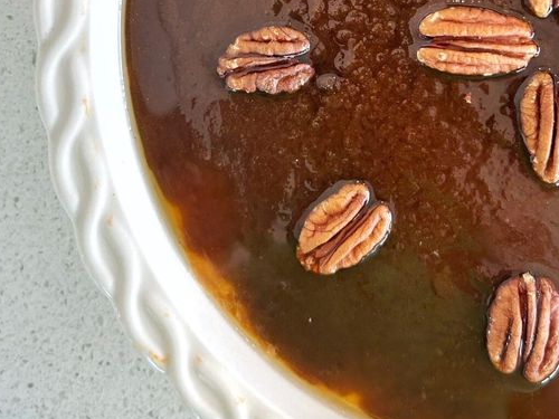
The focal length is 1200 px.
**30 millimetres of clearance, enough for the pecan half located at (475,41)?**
yes

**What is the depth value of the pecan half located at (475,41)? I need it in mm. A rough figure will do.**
325 millimetres

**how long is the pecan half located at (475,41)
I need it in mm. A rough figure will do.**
32 millimetres

